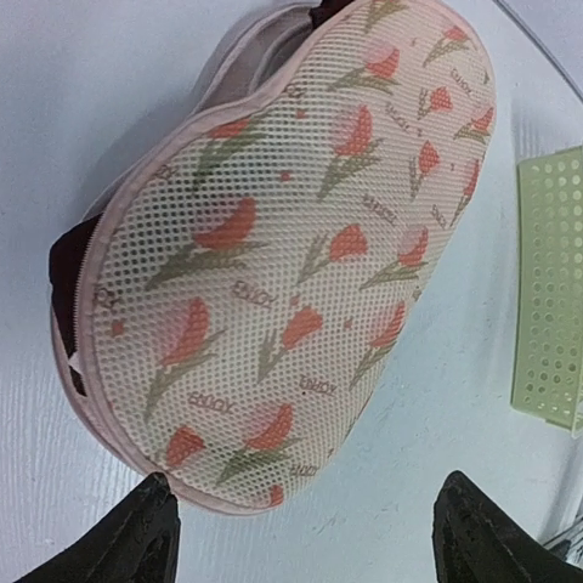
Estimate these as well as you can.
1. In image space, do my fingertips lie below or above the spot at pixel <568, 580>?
above
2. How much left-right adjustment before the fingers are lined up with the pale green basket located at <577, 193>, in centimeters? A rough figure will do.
right by 25 centimeters
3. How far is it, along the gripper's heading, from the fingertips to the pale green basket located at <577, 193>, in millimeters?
270 millimeters
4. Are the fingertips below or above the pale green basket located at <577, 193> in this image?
below
